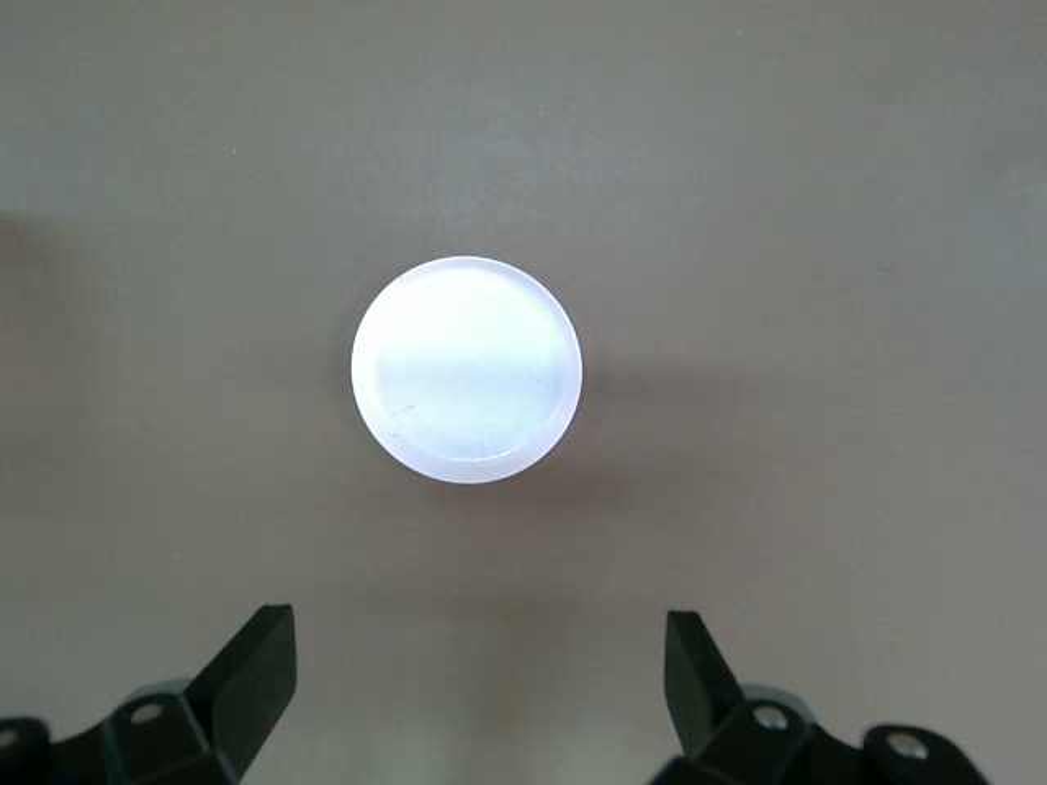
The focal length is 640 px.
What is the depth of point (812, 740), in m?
0.100
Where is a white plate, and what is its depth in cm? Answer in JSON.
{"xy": [467, 355], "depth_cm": 52.0}
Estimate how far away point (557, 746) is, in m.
0.600
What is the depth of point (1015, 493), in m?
0.548
